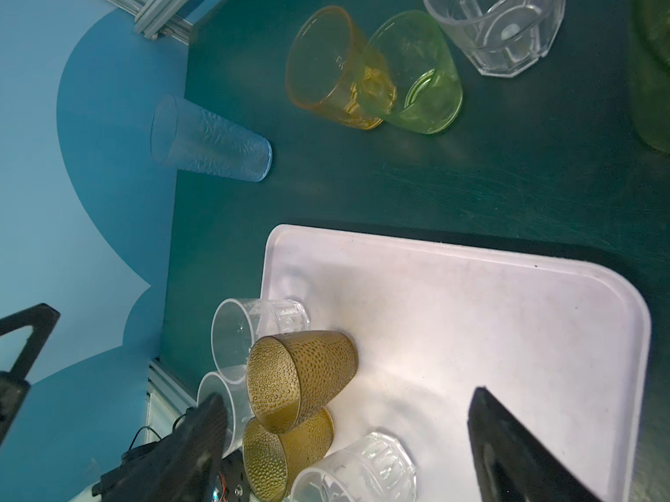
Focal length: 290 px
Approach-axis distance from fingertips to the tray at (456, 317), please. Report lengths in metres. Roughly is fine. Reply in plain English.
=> The approach depth from the fingertips to the tray at (456, 317) is about 0.14 metres.
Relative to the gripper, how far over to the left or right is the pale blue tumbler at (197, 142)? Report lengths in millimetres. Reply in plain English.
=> To line the gripper up with the pale blue tumbler at (197, 142), it needs to move 168 millimetres to the left.
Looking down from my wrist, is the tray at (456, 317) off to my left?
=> No.
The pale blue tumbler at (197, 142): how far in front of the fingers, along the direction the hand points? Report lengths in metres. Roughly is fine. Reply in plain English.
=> For the fingertips to be even with the pale blue tumbler at (197, 142), the arm must advance 0.31 metres.
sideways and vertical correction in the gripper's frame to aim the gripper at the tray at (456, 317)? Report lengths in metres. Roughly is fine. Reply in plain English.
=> The sideways and vertical offset from the gripper's axis to the tray at (456, 317) is 0.10 metres to the right and 0.09 metres down.
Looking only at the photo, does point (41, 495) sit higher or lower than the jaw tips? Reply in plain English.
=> In the photo, point (41, 495) appears lower than the jaw tips.
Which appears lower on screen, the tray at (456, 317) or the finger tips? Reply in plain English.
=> The finger tips are lower in the picture.
